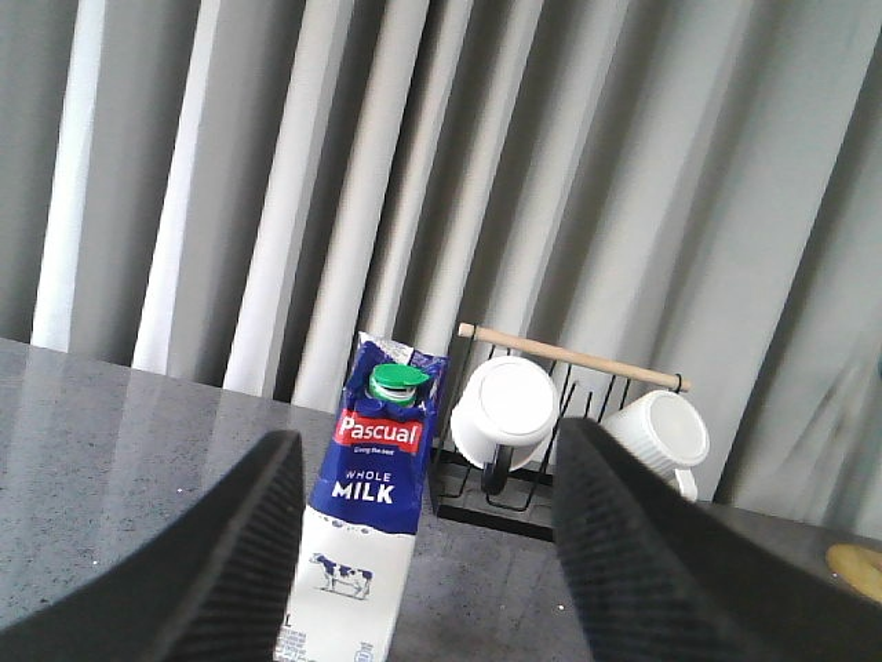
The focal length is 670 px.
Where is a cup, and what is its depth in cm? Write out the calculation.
Pixel: (503, 414)
Edge pixels: (464, 455), (543, 371)
Span in pixels = √((543 - 464)² + (455 - 371)²) = 115 px
Actual span ≈ 11.4 cm
Depth = focal length × actual span / span in pixels = 670 × 11.4 / 115 = 66.4 cm
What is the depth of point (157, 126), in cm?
77.8
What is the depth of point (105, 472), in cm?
57.5
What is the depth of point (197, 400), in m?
0.76
